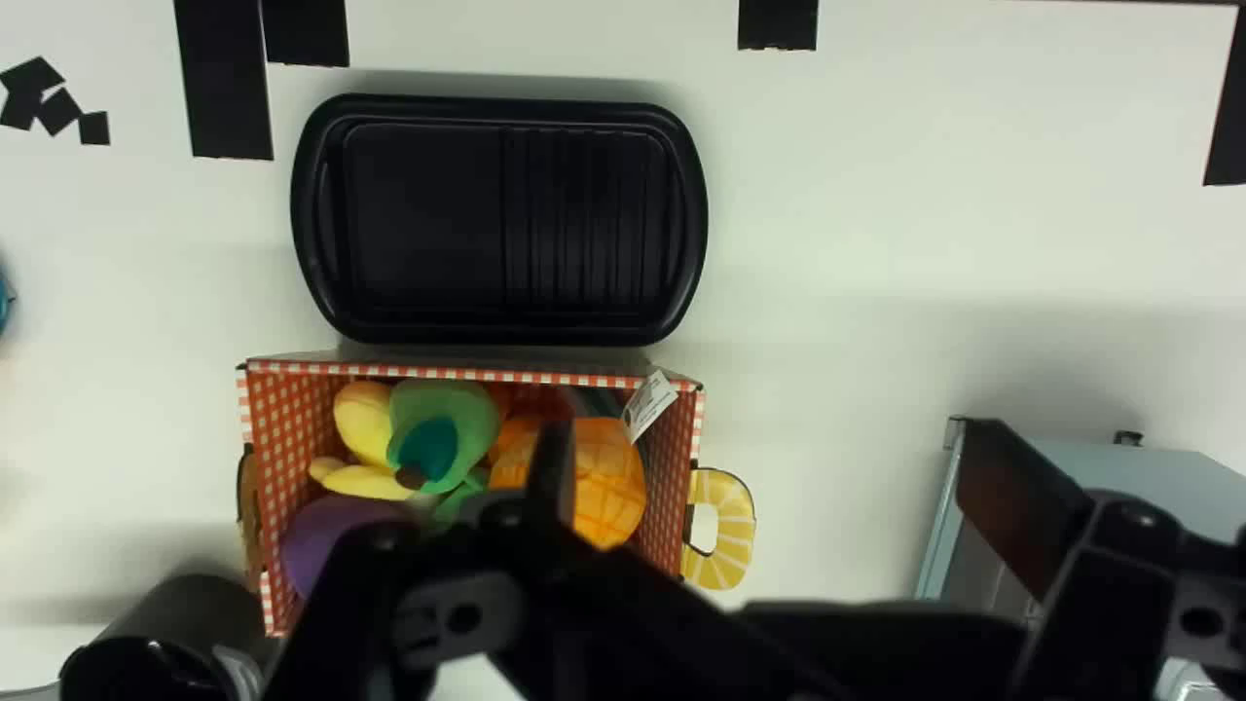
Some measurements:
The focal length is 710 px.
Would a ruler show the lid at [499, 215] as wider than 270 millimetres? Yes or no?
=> no
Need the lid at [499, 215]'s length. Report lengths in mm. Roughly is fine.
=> 258 millimetres
